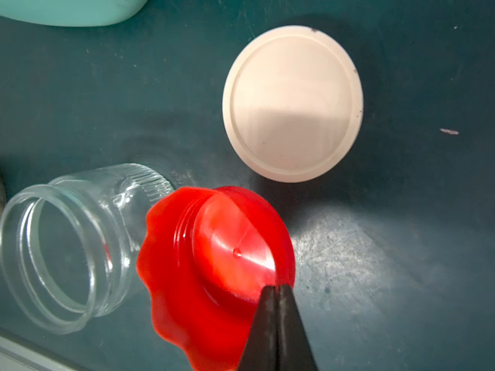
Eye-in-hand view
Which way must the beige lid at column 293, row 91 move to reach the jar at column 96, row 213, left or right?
left

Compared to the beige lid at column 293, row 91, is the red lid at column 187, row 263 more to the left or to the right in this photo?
left

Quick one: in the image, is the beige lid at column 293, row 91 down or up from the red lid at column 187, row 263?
up

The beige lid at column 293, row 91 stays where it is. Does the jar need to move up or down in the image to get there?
up

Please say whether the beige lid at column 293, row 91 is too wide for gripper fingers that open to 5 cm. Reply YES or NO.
YES

